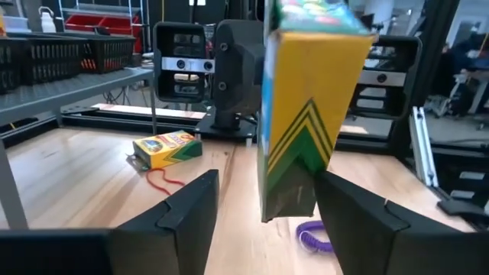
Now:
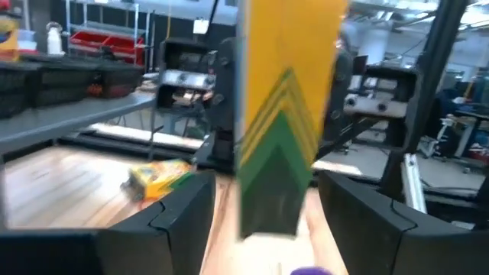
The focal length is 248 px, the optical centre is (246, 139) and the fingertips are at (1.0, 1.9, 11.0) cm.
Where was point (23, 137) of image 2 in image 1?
[18, 108]
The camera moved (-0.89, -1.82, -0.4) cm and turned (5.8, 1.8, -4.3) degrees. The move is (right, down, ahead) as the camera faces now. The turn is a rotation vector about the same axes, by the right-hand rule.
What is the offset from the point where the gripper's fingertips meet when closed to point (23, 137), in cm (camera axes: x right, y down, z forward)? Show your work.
Same point in image 1: (18, 108)
Lens distortion: small
Without the rotation = (18, 108) rotated by (-5.8, -1.8, 4.3) degrees = (8, 115)
Parallax in y = 115 - 137 = -22 px
Pixels from centre = 115 - 139 = -24 px
Depth = (focal length * move down - pixels from centre * move ahead) / parallax = (248 * (-1.82) - (-24) * (-0.4)) / (-22) = (-451.36 - 9.6) / (-22) = -460.96 / (-22) = 21.0 cm
Right of the camera ≈ -19.2 cm
Down from the camera ≈ -0.2 cm
From the fingertips = (right, down, depth) - fingertips = (-19.2, -0.2, 21.0) - (1.0, 1.9, 11.0) = (-20.2, -2.1, 10.0) cm
Would closing now pinch that exact spot? no
